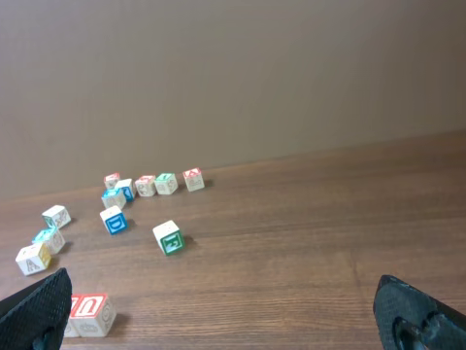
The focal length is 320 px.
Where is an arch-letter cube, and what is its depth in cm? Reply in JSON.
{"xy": [33, 259], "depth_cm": 43.8}
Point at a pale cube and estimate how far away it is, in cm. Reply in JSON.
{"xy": [166, 185], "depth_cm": 57.9}
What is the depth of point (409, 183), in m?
0.45
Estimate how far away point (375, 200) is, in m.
0.43
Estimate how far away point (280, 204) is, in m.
0.47
